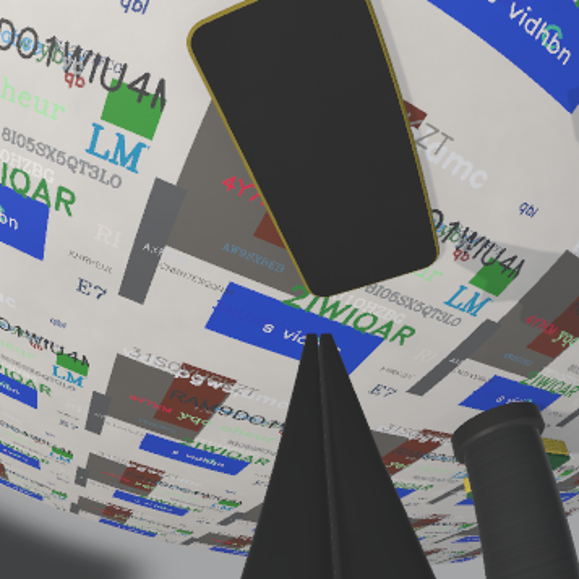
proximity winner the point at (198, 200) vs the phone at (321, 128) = phone at (321, 128)
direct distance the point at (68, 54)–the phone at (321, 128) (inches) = 4.6
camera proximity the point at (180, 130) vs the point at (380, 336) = point at (180, 130)
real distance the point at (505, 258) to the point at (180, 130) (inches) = 7.3
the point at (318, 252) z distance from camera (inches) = 8.0
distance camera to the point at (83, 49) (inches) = 5.6
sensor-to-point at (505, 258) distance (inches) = 8.5
